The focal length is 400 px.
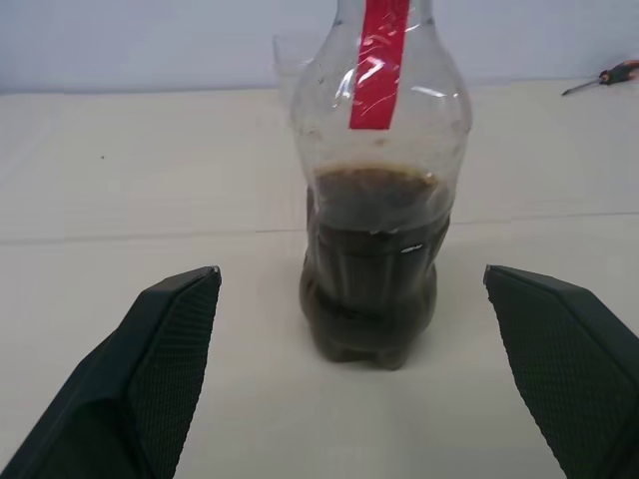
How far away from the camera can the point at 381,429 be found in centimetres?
15.3

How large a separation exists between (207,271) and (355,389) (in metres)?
0.106

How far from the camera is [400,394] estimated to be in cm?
16.8

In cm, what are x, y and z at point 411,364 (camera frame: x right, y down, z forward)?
(4.2, 5.8, 18.1)

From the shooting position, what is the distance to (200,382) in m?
0.084

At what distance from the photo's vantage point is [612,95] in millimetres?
509

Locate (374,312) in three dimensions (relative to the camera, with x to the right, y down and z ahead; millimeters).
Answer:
(22, 29, 157)

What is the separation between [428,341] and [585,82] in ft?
1.785

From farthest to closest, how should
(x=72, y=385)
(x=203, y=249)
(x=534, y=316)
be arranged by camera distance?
1. (x=203, y=249)
2. (x=534, y=316)
3. (x=72, y=385)

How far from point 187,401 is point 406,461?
0.096m

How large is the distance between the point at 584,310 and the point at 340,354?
13.0 cm

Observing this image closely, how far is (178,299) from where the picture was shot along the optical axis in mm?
76

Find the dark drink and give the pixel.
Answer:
(370, 259)

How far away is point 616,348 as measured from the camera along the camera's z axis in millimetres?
63

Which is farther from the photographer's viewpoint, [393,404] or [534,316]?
[393,404]

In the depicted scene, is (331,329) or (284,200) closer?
(331,329)

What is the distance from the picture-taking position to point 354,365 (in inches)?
7.19

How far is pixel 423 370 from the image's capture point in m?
0.177
